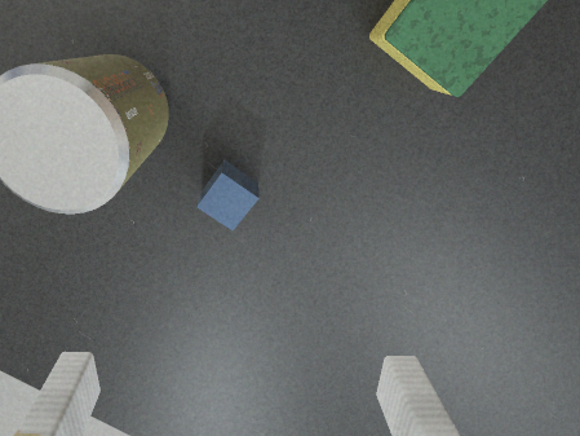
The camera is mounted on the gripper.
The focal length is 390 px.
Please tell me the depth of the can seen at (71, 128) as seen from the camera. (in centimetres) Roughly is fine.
Somewhere near 17 cm.
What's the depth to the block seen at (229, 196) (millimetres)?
About 274 mm.
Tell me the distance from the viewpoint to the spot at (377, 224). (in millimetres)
The camera is 332 mm from the spot at (377, 224).
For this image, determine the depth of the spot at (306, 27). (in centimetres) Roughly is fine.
About 26 cm.
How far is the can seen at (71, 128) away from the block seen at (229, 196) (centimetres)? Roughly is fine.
Around 12 cm, point to point.
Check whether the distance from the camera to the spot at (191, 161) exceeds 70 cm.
No
